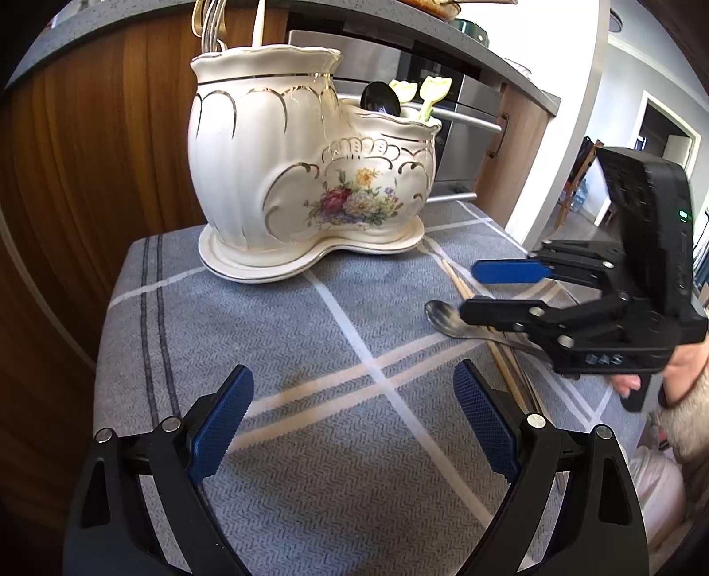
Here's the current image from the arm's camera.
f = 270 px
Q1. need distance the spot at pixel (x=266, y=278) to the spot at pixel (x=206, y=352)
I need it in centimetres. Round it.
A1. 6 centimetres

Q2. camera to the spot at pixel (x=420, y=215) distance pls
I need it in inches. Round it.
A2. 12 inches

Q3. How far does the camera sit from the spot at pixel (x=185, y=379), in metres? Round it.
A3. 0.13 metres

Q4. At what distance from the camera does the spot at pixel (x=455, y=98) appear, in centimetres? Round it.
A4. 46 centimetres

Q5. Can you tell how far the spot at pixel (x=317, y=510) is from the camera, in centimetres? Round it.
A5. 9 centimetres

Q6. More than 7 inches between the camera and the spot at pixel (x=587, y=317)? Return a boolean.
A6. False

